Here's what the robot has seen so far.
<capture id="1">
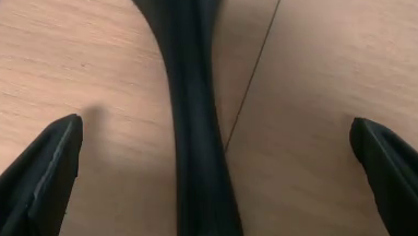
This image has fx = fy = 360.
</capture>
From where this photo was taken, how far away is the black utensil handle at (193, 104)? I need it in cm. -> 14.7 centimeters
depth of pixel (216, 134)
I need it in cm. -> 14.7 centimeters
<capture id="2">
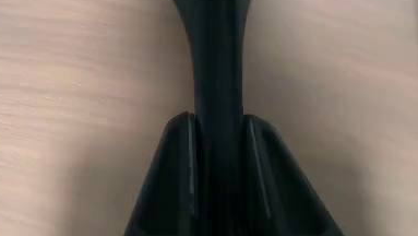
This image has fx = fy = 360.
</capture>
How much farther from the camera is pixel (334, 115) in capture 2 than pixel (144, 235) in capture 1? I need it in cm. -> 2.6 centimeters
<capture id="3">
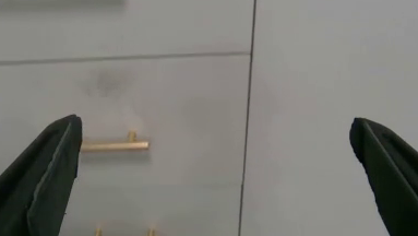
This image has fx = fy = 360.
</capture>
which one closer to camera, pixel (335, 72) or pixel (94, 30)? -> Pixel (94, 30)
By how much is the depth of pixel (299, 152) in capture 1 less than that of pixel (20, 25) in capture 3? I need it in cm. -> 24.4 centimeters
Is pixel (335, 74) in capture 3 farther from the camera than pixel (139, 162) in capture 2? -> Yes
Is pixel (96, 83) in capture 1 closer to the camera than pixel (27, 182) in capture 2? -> No
